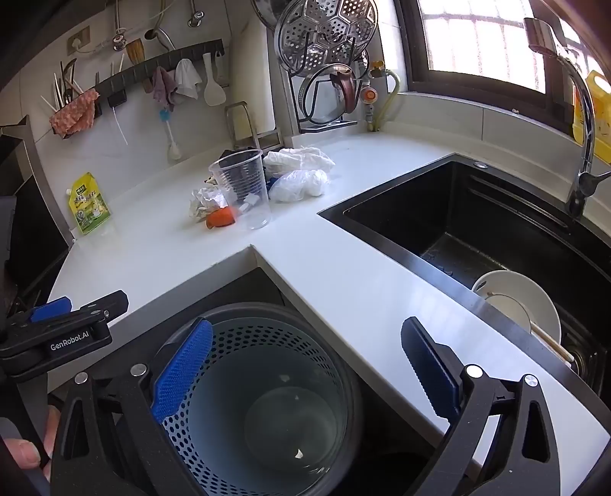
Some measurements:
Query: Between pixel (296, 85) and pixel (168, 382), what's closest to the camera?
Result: Pixel (168, 382)
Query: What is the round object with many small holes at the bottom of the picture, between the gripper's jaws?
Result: It is a grey plastic basket or bin.
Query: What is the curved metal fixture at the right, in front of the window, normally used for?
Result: It is a faucet, normally used to run water for washing and rinsing things.
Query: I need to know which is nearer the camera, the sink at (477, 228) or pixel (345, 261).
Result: Pixel (345, 261)
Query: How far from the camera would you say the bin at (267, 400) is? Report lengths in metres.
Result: 0.405 metres
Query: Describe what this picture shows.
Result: A black gripper with blue pads is held in a kitchen with a white counter, a dark sink under a window, utensils hanging on the wall and a grey perforated basket below the counter.
